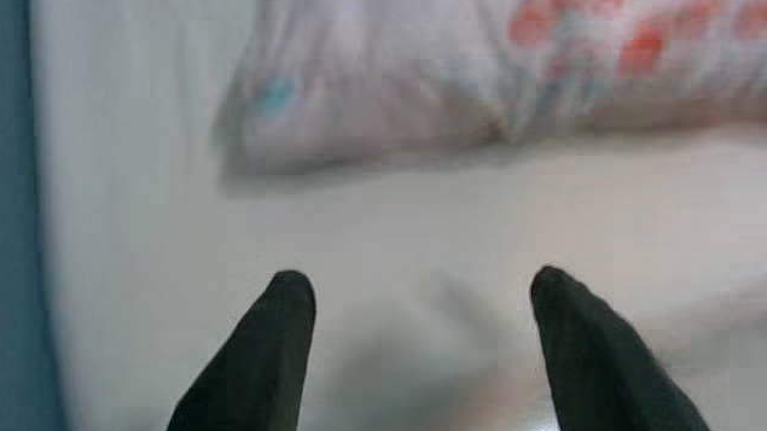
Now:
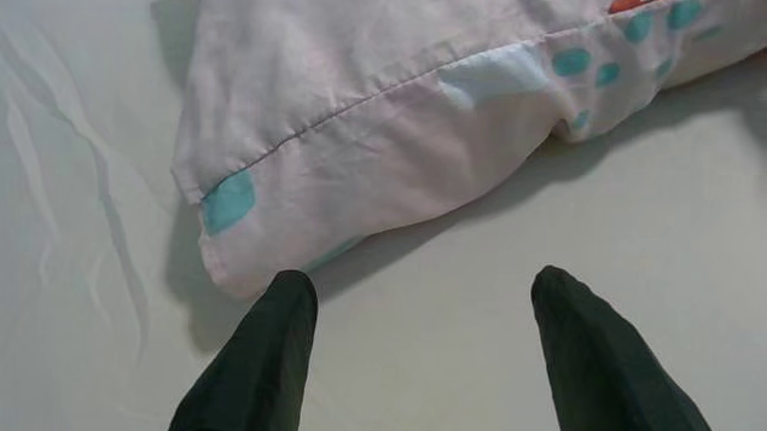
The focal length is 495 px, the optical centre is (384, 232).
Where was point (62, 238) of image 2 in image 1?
[149, 76]
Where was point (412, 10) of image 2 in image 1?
[419, 28]
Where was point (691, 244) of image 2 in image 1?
[549, 236]
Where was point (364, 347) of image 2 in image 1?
[323, 223]
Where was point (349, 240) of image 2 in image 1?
[336, 155]
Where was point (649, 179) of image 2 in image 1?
[550, 186]
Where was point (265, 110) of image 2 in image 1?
[309, 57]
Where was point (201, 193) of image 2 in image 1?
[254, 93]
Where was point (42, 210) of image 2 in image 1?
[139, 49]
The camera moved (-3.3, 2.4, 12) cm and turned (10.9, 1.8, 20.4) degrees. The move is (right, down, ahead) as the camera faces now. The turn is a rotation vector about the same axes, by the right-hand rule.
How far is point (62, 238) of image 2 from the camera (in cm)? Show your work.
Same point in image 1: (149, 76)
Lens distortion: small
With the camera's turn undone = (149, 76) rotated by (-10.9, -1.8, -20.4) degrees = (113, 263)
Parallax in x = 113 - 62 = 51 px
Pixels from centre = 113 - 384 = -271 px
Depth = (focal length * move right - pixels from centre * move ahead) / parallax = (495 * (-3.3) - (-271) * 12) / 51 = (-1633.5 - (-3252)) / 51 = 1618.5 / 51 = 31.7 cm
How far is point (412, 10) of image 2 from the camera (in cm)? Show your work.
Same point in image 1: (419, 28)
Lens distortion: small
With the camera's turn undone = (419, 28) rotated by (-10.9, -1.8, -20.4) degrees = (349, 133)
Parallax in y = 133 - 10 = 123 px
Pixels from centre = 133 - 232 = -99 px
Depth = (focal length * move down - pixels from centre * move ahead) / parallax = (495 * 2.4 - (-99) * 12) / 123 = (1188 - (-1188)) / 123 = 2376 / 123 = 19.3 cm
